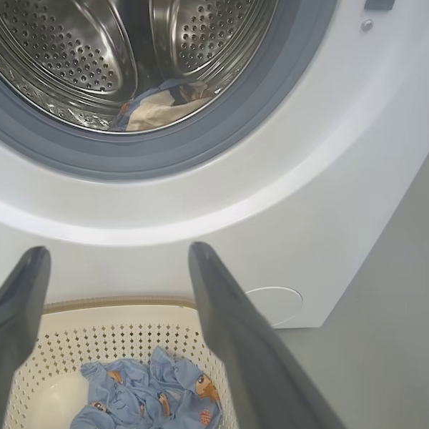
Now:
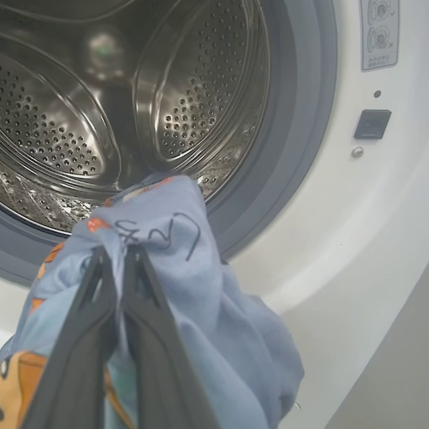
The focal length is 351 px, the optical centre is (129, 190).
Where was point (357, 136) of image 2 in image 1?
[367, 8]
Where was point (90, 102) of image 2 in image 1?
[107, 10]
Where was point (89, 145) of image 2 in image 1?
[106, 59]
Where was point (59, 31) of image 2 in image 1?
out of view
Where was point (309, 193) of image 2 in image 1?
[318, 69]
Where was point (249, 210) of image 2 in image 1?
[260, 87]
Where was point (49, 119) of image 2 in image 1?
[66, 31]
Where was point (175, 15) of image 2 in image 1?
out of view
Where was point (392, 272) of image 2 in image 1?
[395, 152]
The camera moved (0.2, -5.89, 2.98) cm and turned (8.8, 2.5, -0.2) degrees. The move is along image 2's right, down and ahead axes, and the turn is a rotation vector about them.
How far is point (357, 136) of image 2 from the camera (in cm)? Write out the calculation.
In image 1: (367, 8)
Lens distortion: too large to triangulate
Depth ≈ 26.3 cm
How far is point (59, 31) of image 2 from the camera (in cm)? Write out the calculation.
In image 1: out of view, so can't triangulate
Depth ≈ 51.2 cm
